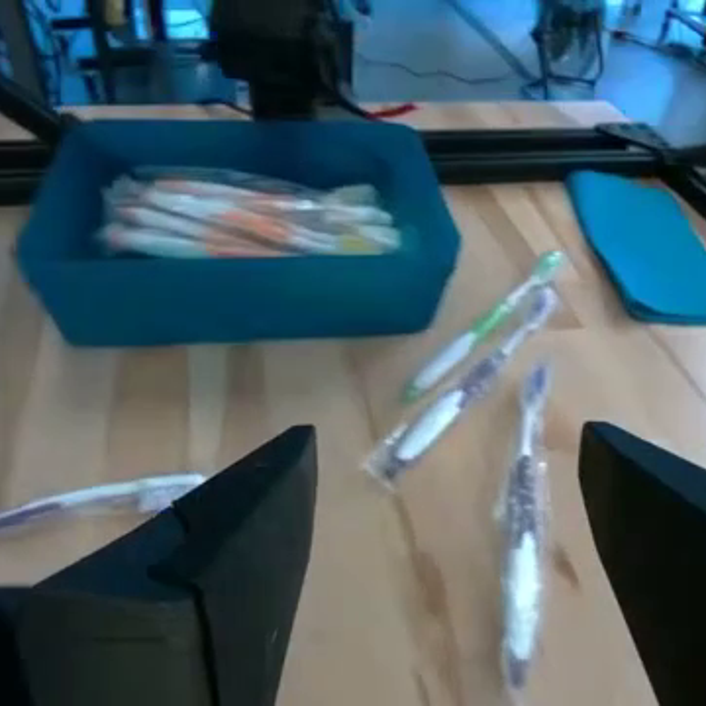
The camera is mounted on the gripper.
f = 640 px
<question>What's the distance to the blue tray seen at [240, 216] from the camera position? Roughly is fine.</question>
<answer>43 centimetres</answer>
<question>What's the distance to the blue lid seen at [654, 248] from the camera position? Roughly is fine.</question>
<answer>51 centimetres</answer>
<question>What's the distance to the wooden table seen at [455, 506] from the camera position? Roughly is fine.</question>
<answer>33 centimetres</answer>
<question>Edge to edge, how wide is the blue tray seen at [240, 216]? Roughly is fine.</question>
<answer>25 centimetres</answer>
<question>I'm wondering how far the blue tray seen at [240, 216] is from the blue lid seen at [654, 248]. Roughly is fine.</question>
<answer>32 centimetres</answer>
